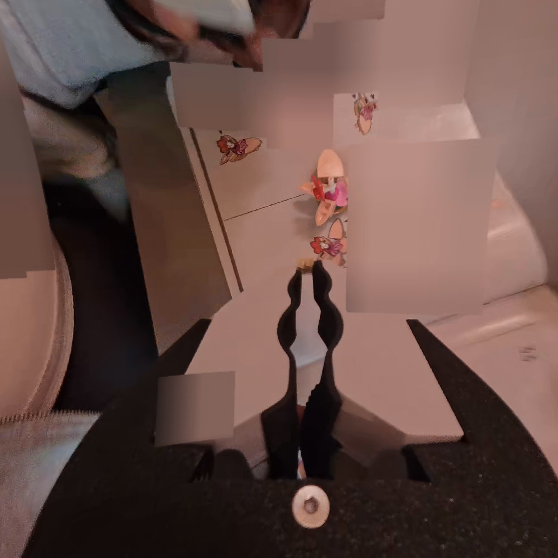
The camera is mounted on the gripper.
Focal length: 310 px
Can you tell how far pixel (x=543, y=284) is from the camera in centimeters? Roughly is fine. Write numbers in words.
sixteen centimetres
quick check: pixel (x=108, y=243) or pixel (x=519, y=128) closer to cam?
pixel (x=519, y=128)
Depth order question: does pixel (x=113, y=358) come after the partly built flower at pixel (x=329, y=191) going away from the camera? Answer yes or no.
yes
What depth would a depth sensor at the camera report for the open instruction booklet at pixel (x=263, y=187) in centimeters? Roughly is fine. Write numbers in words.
twenty centimetres
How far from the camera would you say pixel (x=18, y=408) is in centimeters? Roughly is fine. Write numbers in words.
twenty-one centimetres
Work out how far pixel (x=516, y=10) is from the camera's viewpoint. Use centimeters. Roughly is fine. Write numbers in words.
twenty centimetres
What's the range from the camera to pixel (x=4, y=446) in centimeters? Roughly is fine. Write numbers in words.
seventeen centimetres
